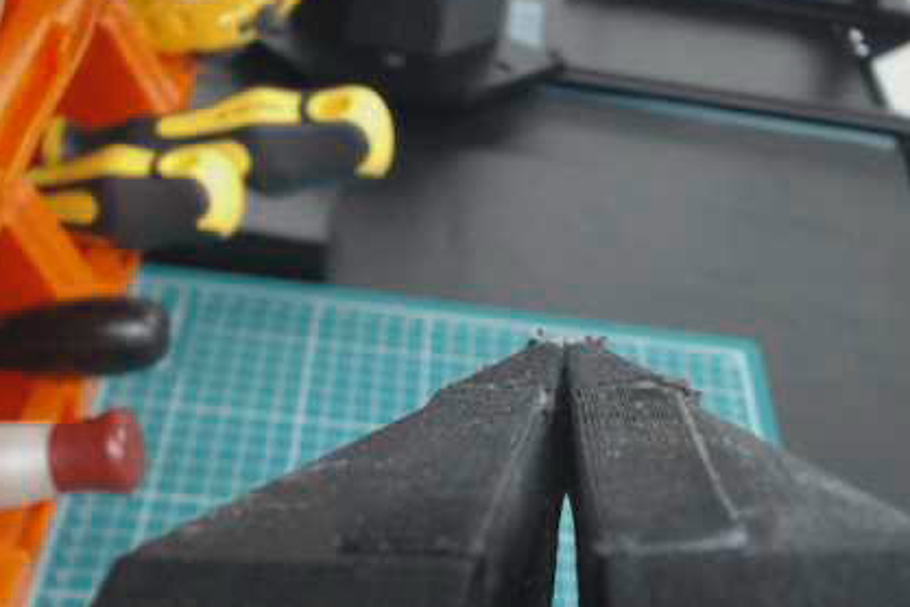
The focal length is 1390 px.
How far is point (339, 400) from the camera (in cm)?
55.2
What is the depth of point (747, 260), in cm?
68.9
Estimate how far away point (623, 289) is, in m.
0.650
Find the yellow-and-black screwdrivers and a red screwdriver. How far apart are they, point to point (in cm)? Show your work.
Yellow-and-black screwdrivers: at (212, 156), depth ≈ 37.0 cm
Red screwdriver: at (16, 461), depth ≈ 29.5 cm
Offset across the image ≈ 7.7 cm
Depth offset = 37.0 - 29.5 = 7.5 cm
Distance = √(offset across the image² + depth offset²) = √(7.7² + 7.5²) = 10.7 cm
